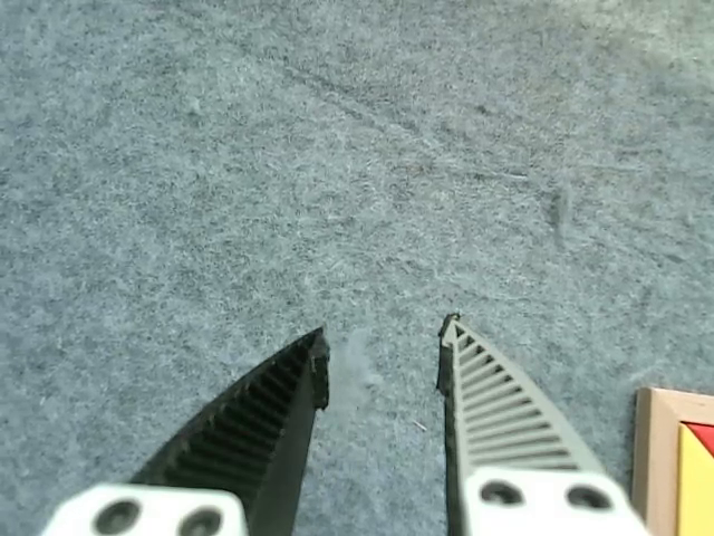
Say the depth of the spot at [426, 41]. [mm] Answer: Approx. 196mm
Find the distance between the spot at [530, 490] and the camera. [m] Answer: Approx. 0.074m
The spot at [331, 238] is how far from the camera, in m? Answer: Approx. 0.181m
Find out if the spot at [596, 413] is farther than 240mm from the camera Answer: No
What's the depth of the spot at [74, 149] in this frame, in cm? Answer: Approx. 18.8cm
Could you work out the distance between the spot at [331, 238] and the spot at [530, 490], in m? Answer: Approx. 0.121m
